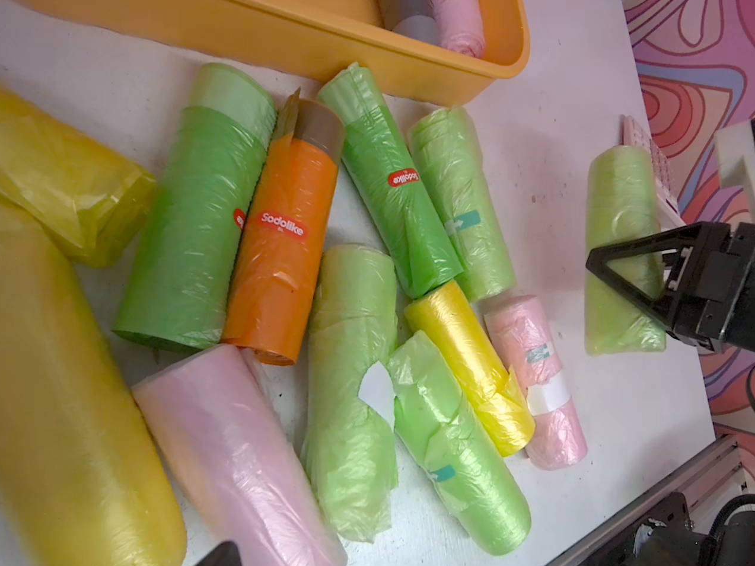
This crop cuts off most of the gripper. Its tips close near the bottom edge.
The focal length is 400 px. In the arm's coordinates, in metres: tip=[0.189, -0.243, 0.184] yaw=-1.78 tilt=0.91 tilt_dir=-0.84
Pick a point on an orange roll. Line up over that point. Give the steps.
Orange roll: at (288, 228)
Where the gripper would land: (278, 499)
Error right in the image ≈ -0.005 m (measured in the arm's xy plane; from this camera angle, the point appears right of the landing spot)
Error up in the image ≈ 0.133 m
Image right, in the arm's axes = (cos(yaw), sin(yaw)) = (cos(-1.78), sin(-1.78)) = (-0.208, -0.978)
Image up, in the arm's axes = (-sin(yaw), cos(yaw)) = (0.978, -0.208)
Move = error right × image right + error up × image up = -0.005 × (-0.208, -0.978) + 0.133 × (0.978, -0.208) = (0.131, -0.023) m
Target = tip + move = (0.189, -0.243) + (0.131, -0.023) = (0.320, -0.266) m
Length of the move = √(0.131² + (-0.023)²) = 0.133 m
Already lined up (within 0.02 m)? 0.133 ≥ 0.02, so no
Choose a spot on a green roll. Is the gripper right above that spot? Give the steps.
Green roll: at (399, 178)
Where the gripper would land: (278, 499)
Error right in the image ≈ 0.064 m
Error up in the image ≈ 0.188 m
Image right, in the arm's axes = (cos(yaw), sin(yaw)) = (cos(-1.78), sin(-1.78)) = (-0.208, -0.978)
Image up, in the arm's axes = (-sin(yaw), cos(yaw)) = (0.978, -0.208)
Move = error right × image right + error up × image up = 0.064 × (-0.208, -0.978) + 0.188 × (0.978, -0.208) = (0.171, -0.102) m
Target = tip + move = (0.189, -0.243) + (0.171, -0.102) = (0.360, -0.345) m
Length of the move = √(0.171² + (-0.102)²) = 0.199 m
Lined up (within 0.02 m)? 0.199 ≥ 0.02, so no
